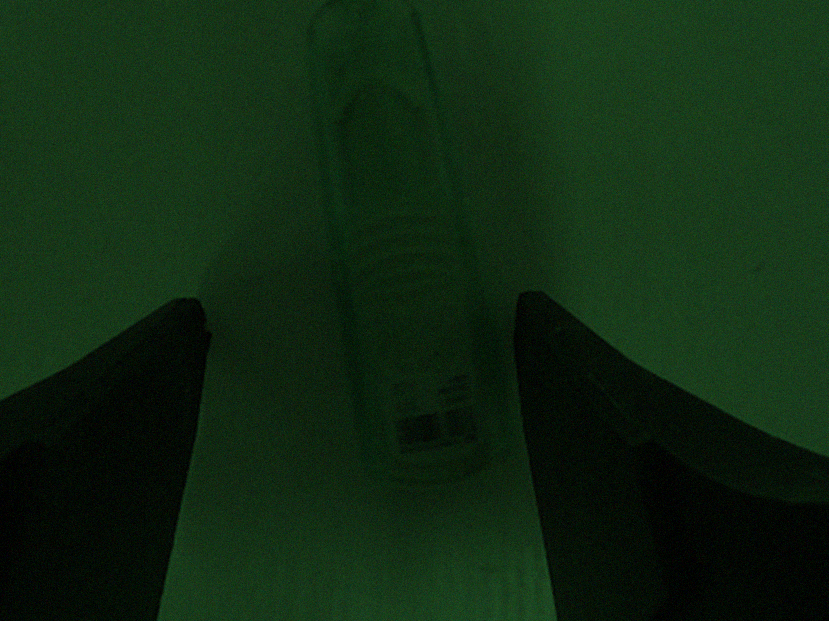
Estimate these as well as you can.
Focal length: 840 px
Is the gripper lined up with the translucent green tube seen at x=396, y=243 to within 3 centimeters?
yes
